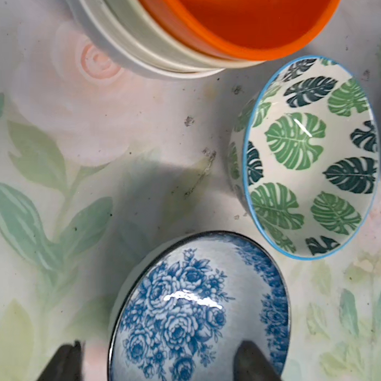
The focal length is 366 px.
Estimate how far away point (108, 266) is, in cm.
23.2
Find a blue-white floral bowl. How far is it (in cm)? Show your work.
Position in the image: (197, 334)
Opposite edges: (110, 337), (290, 337)
Span in the image = 290 - 110 = 180 px
Physical span ≈ 11.1 cm
Distance from the camera = focal length * physical span / span in the image = 366 * 11.1 / 180 = 22.6 cm
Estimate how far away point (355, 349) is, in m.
0.337
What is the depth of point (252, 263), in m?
0.224
